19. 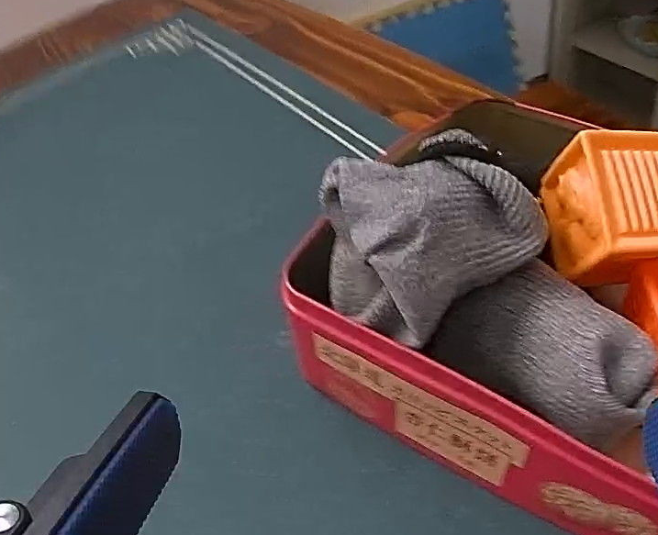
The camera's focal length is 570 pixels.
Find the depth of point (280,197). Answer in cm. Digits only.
35.0
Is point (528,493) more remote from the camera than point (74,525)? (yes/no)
yes
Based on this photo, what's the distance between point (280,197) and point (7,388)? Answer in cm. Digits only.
20.1
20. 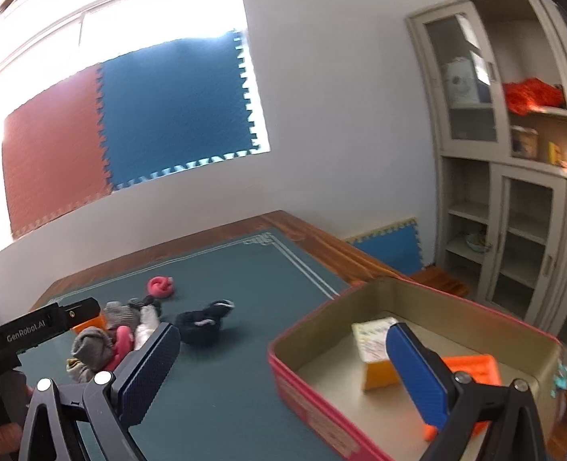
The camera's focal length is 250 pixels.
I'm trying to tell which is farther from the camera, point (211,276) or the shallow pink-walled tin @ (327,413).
point (211,276)
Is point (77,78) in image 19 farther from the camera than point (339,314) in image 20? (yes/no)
yes
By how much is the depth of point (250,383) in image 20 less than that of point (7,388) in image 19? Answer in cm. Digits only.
5.1
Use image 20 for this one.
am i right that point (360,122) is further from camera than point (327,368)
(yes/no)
yes
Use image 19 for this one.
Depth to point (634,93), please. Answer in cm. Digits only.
143.4
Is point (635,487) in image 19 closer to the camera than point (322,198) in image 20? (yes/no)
yes
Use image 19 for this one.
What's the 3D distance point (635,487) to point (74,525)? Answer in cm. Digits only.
15.4
